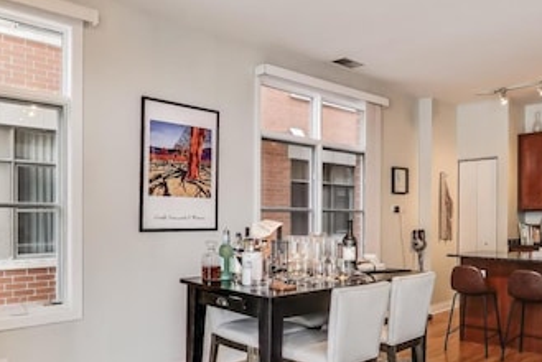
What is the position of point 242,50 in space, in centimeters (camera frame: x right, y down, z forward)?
(-24, -110, 444)

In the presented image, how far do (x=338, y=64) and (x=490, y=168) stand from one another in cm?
274

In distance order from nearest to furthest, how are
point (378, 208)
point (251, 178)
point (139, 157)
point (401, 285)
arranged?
1. point (401, 285)
2. point (139, 157)
3. point (251, 178)
4. point (378, 208)

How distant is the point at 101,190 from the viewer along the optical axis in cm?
350

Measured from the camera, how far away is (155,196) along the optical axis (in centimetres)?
377

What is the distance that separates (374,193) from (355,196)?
21cm

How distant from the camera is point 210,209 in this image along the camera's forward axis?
4109 millimetres

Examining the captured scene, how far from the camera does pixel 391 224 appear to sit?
19.2ft

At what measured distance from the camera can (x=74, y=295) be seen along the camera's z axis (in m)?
3.32

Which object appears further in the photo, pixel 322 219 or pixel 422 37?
pixel 322 219

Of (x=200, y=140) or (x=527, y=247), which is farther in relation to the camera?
(x=527, y=247)

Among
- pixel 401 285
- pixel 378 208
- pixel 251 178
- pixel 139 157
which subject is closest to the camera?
pixel 401 285

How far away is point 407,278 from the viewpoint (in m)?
2.79

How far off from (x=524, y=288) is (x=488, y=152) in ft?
9.19

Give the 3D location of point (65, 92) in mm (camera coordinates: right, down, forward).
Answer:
(-1348, -568, 3396)

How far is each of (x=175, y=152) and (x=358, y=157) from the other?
2.35 meters

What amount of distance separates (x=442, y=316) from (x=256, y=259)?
12.9 ft

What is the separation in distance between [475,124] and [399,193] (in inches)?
66.2

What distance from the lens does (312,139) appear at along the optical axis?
5063 mm

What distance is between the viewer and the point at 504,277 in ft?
15.8

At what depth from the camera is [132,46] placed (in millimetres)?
3724

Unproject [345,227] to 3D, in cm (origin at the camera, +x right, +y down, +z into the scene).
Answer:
(79, 51, 547)
